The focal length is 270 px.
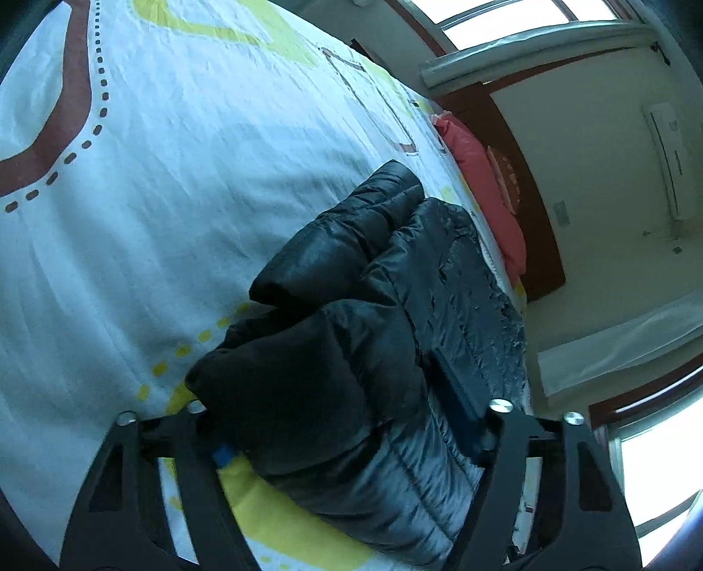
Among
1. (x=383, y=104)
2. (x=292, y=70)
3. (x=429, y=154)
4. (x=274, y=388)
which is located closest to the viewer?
(x=274, y=388)

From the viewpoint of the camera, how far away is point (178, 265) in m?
0.096

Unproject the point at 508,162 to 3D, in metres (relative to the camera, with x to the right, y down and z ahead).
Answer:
(0.797, -0.632, 1.113)

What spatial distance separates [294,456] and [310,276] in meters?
0.068

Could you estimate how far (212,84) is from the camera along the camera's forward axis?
12.7 centimetres

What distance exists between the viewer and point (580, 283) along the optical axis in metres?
1.394

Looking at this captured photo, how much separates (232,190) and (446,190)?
0.557 metres

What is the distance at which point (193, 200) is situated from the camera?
108 mm

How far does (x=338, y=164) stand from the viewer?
0.718ft

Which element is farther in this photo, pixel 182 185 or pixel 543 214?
pixel 543 214

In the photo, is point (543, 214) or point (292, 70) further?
point (543, 214)

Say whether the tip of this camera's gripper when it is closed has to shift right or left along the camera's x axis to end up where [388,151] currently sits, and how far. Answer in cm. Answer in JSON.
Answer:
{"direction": "right", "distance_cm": 5.1}

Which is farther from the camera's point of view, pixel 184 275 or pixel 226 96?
pixel 226 96

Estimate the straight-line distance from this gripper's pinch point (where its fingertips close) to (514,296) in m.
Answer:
1.278

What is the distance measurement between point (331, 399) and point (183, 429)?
4.8cm

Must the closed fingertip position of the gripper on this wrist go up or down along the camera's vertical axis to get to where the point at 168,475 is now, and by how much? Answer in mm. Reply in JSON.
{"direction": "down", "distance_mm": 33}

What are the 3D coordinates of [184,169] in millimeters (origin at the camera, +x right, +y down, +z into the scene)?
(-82, -58, 107)

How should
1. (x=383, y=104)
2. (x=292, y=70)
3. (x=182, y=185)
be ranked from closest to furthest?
(x=182, y=185), (x=292, y=70), (x=383, y=104)

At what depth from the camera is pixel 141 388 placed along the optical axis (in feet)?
0.234

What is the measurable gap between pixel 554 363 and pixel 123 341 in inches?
43.06

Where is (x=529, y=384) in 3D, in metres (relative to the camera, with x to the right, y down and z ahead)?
(0.740, 0.407, 0.908)

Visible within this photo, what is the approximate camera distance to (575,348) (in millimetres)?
724

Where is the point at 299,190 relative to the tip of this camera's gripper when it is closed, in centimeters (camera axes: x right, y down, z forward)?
(-3.3, -9.8, 3.9)

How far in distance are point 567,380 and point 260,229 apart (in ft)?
3.463

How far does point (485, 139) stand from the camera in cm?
129.0

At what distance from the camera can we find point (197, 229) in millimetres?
107

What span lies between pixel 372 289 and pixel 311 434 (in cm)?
6.1
